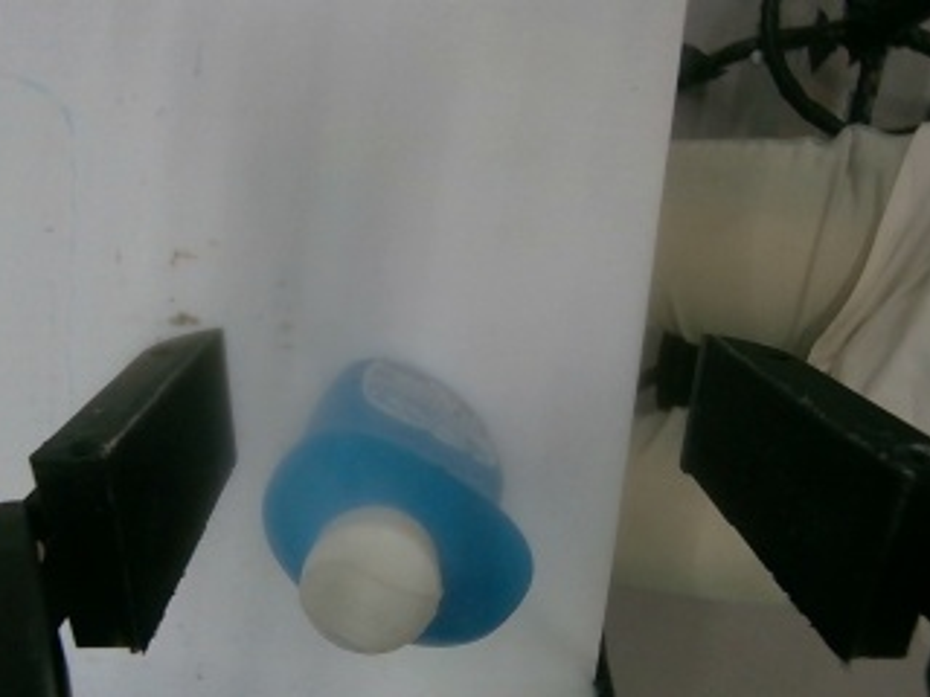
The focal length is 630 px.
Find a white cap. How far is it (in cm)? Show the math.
Position in the image: (370, 579)
Opposite edges: (370, 506), (370, 651)
Size in pixels = 651 - 506 = 145 px
Real size ~ 3.3 cm
Depth = focal length * real size / size in pixels = 630 * 3.3 / 145 = 14.3 cm
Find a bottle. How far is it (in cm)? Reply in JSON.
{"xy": [402, 550], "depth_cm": 14.5}
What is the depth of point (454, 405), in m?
0.325
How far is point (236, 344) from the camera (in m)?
0.332
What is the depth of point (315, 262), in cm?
32.5
